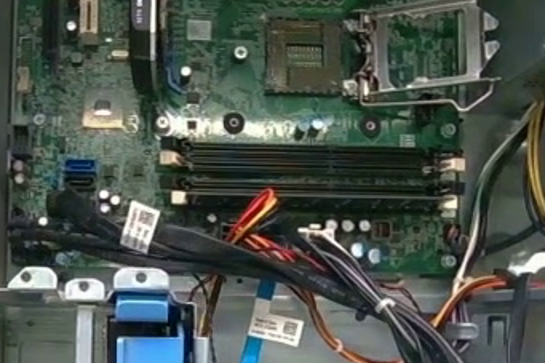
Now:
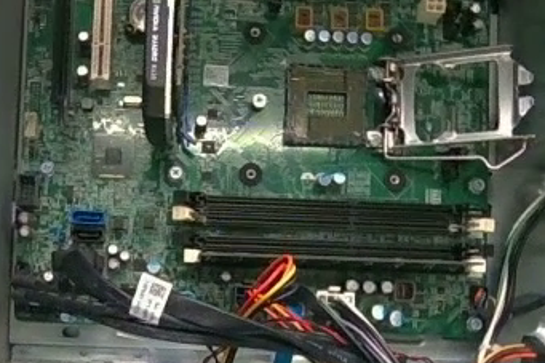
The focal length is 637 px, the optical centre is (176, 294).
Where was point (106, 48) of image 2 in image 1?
[93, 4]
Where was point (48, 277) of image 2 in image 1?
[43, 222]
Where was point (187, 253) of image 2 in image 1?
[175, 195]
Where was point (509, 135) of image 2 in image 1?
[476, 78]
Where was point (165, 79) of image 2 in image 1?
[150, 23]
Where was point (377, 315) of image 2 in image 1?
[357, 253]
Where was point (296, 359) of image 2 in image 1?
[278, 286]
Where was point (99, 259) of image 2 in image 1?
[91, 203]
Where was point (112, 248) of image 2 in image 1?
[103, 193]
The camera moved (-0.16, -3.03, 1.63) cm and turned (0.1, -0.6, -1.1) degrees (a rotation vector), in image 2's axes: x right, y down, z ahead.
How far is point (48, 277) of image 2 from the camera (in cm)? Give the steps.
Same point in image 1: (43, 222)
Lens distortion: small
Without the rotation = (43, 222) rotated by (-0.1, 0.6, 1.1) degrees = (51, 221)
Shift in y = 221 - 277 = -56 px
Pixels from centre = 221 - 294 = -73 px
Depth = (focal length * move down - pixels from centre * move ahead) / shift = (637 * (-3.03) - (-73) * 1.63) / (-56) = (-1930.11 - (-118.99)) / (-56) = -1811.12 / (-56) = 32.3 cm
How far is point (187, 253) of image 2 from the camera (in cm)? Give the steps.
Same point in image 1: (175, 195)
Lens distortion: small
Without the rotation = (175, 195) rotated by (-0.1, 0.6, 1.1) degrees = (184, 196)
Shift in y = 196 - 253 = -57 px
Pixels from centre = 196 - 294 = -98 px
Depth = (focal length * move down - pixels from centre * move ahead) / shift = (637 * (-3.03) - (-98) * 1.63) / (-57) = (-1930.11 - (-159.74)) / (-57) = -1770.37 / (-57) = 31.1 cm
